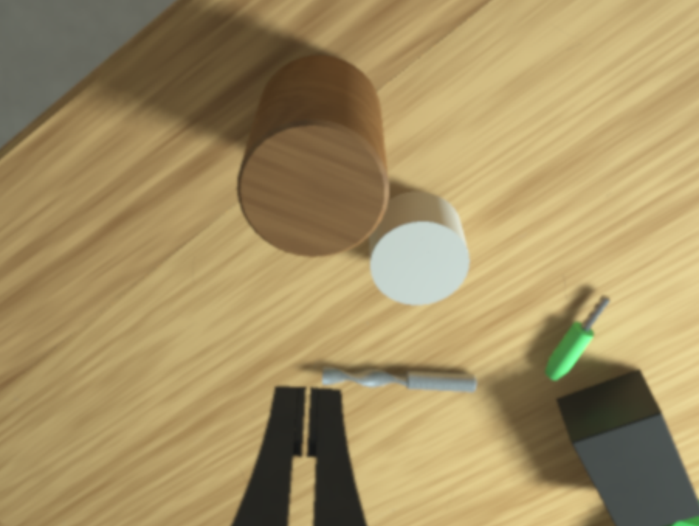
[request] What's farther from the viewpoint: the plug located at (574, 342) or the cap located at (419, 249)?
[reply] the plug
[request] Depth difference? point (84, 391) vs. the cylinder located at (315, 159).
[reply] 0.132 metres
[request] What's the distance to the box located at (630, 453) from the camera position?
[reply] 0.314 metres
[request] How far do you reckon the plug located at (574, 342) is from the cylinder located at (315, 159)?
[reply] 0.161 metres
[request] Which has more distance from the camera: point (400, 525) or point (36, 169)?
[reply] point (400, 525)
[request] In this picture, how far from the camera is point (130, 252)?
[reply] 0.293 metres
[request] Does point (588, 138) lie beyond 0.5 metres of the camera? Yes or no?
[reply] no
